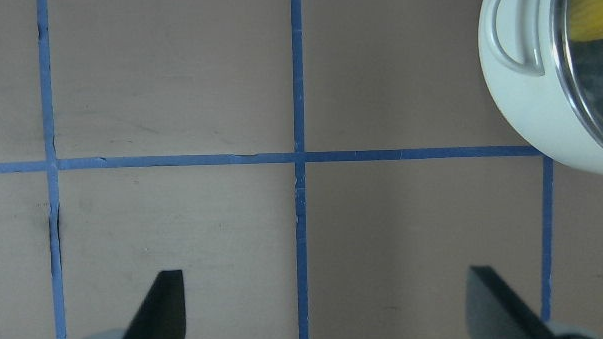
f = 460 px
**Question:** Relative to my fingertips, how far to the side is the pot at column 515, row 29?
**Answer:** 0.155 m to the right

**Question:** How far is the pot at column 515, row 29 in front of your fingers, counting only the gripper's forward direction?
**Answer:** 0.186 m

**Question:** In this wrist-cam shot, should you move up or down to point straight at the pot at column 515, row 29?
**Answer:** up

